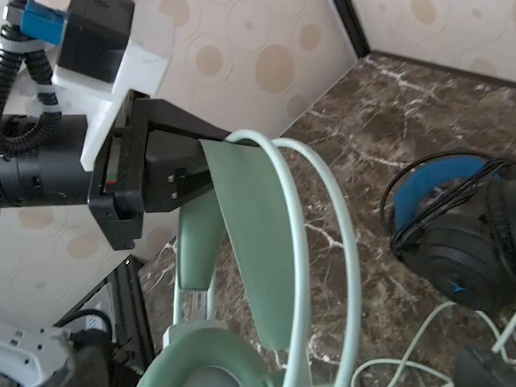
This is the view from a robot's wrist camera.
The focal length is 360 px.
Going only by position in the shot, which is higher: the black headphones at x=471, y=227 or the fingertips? The black headphones at x=471, y=227.
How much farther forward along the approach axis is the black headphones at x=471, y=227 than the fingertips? 23.3 centimetres.
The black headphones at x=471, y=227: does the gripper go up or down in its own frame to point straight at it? Down.
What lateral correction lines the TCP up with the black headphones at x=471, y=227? 19.4 centimetres right.
